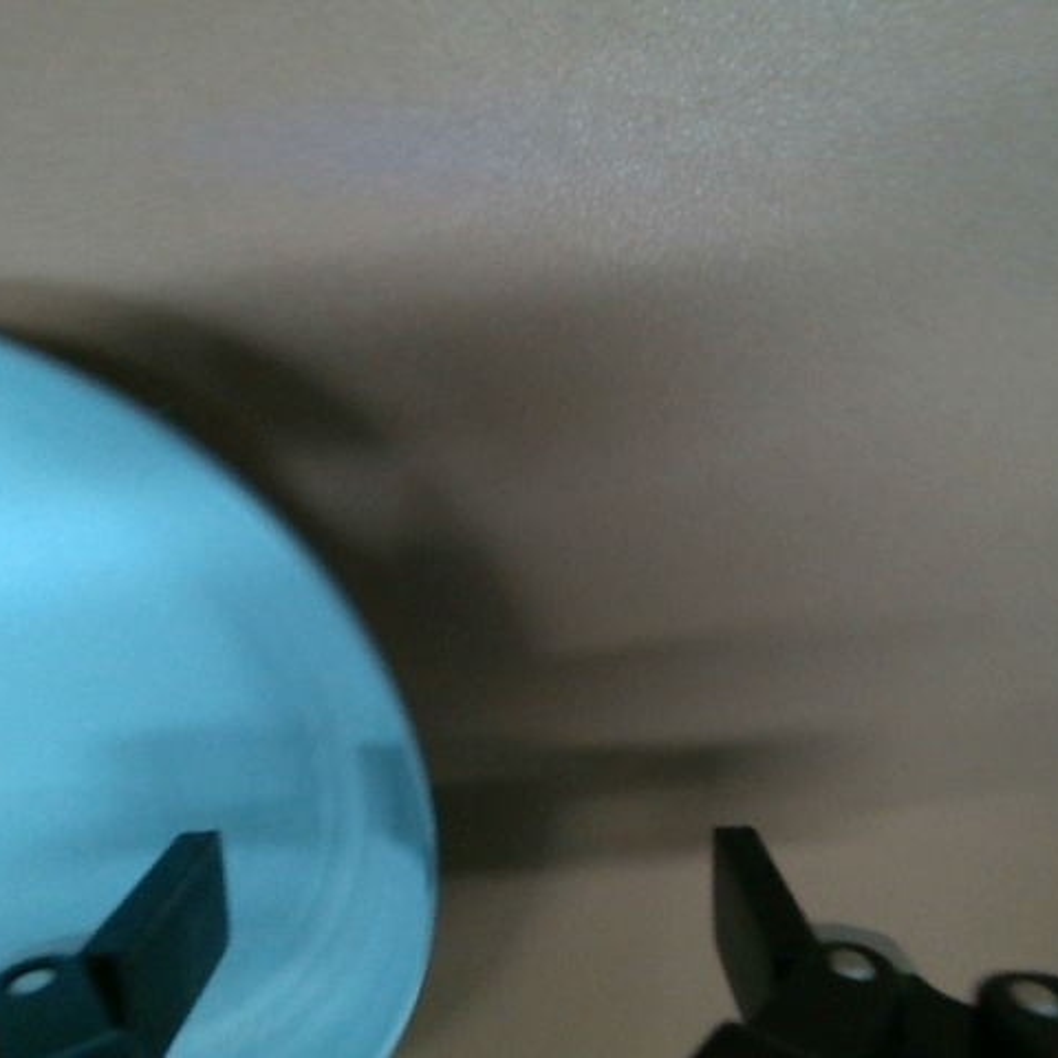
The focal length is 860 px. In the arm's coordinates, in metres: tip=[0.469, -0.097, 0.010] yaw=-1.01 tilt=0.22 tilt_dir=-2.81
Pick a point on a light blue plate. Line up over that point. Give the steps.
Light blue plate: pixel (89, 660)
Spot straight below the gripper: (480, 785)
Error right in the picture: about -0.077 m
Error up in the picture: about 0.031 m
Picture right, in the arm's axes = (cos(yaw), sin(yaw)) = (cos(-1.01), sin(-1.01)) = (0.532, -0.847)
Picture up, in the arm's axes = (-sin(yaw), cos(yaw)) = (0.847, 0.532)
Move = error right * picture right + error up * picture up = -0.077 * (0.532, -0.847) + 0.031 * (0.847, 0.532) = (-0.015, 0.082) m
Target = tip + move = (0.469, -0.097) + (-0.015, 0.082) = (0.454, -0.015) m
Length of the move = sqrt((-0.015)^2 + 0.082^2) = 0.083 m
Lined up before moving (within 0.02 m)? 0.083 >= 0.02, so no
